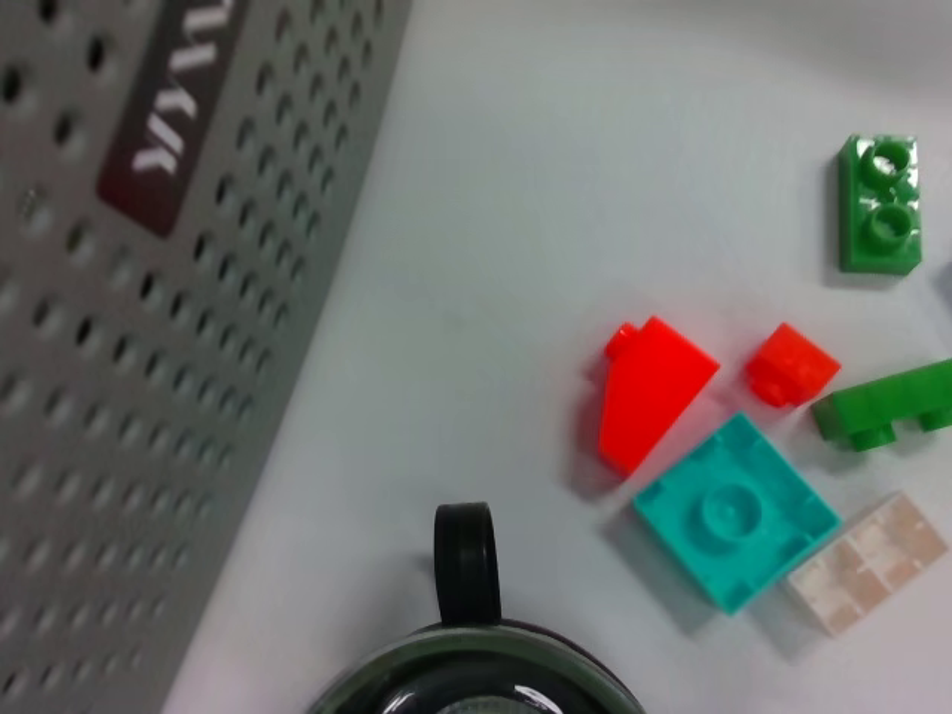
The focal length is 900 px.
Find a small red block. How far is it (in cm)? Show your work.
Pixel: (792, 371)
Edge pixels: (766, 403), (811, 344)
Apparent span = sqrt((811 - 766)**2 + (403 - 344)**2) = 74 px
Actual span ~ 1.7 cm
Depth = focal length * actual span / apparent span = 900 * 1.7 / 74 = 20.7 cm
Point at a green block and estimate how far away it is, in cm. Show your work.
Pixel: (881, 226)
Edge pixels: (879, 135), (881, 272)
Apparent span = sqrt((881 - 879)**2 + (272 - 135)**2) = 137 px
Actual span ~ 3.3 cm
Depth = focal length * actual span / apparent span = 900 * 3.3 / 137 = 21.7 cm
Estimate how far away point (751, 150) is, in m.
0.23
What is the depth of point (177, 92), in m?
0.12
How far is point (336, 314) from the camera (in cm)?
22.9
